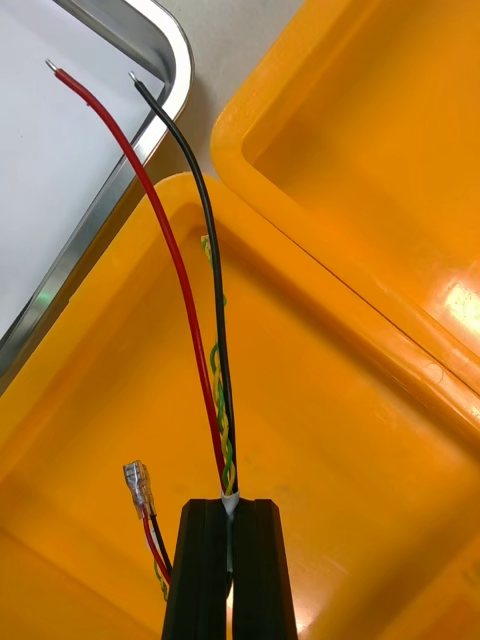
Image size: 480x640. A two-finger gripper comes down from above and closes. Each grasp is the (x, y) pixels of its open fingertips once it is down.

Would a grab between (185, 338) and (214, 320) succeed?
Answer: Yes

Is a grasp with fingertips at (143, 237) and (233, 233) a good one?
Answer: No

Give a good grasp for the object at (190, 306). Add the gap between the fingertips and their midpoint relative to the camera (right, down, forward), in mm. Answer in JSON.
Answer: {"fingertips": [[150, 312], [235, 311]], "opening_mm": 51, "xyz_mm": [-24, -5, 241]}

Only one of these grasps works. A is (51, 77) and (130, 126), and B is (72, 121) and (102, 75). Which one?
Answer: B

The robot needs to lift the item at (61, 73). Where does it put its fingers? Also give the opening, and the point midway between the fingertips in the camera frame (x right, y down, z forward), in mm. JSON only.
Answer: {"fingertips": [[69, 112], [99, 76]], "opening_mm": 28, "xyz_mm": [-90, -138, 239]}

